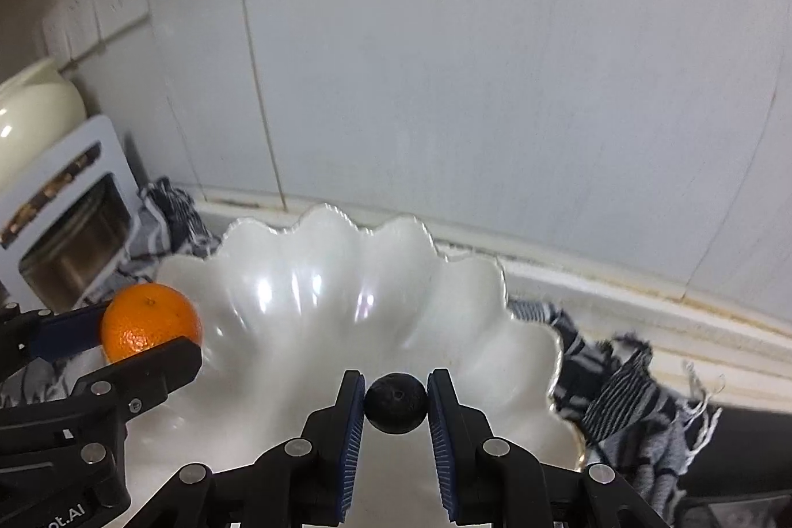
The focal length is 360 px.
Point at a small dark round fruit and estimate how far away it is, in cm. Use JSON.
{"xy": [395, 402], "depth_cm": 11.1}
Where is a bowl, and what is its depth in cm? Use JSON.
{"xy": [494, 326], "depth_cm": 20.5}
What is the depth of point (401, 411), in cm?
11.0
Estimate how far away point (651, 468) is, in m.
0.143
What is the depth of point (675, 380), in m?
0.217
